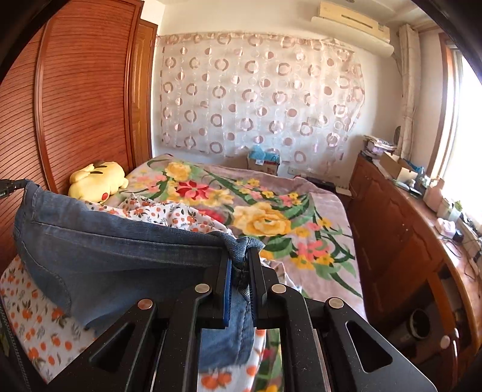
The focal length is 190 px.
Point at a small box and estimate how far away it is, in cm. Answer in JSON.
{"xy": [270, 168], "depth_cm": 172.9}
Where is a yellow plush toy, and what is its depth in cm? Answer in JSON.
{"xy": [92, 184], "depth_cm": 67.5}
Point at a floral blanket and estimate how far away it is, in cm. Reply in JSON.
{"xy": [300, 221], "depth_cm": 91.5}
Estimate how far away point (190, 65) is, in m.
1.519
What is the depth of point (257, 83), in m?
1.536
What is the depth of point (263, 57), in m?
1.371
